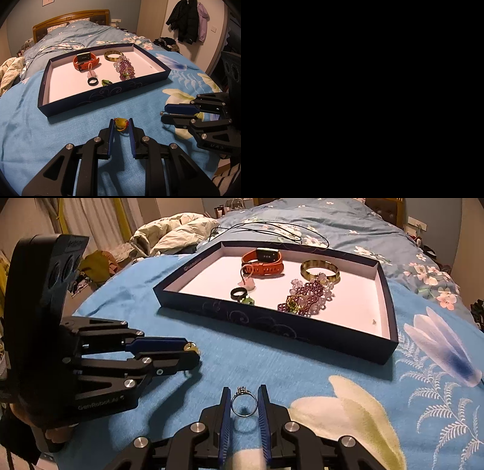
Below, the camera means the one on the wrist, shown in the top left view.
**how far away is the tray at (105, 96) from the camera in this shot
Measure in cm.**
Approximately 16.4 cm.

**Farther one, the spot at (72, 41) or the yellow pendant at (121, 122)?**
The spot at (72, 41).

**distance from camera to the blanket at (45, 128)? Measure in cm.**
Approximately 11.2 cm.

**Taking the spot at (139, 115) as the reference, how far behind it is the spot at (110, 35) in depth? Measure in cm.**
Approximately 72.5 cm.

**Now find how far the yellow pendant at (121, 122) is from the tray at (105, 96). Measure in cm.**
Approximately 6.2 cm.

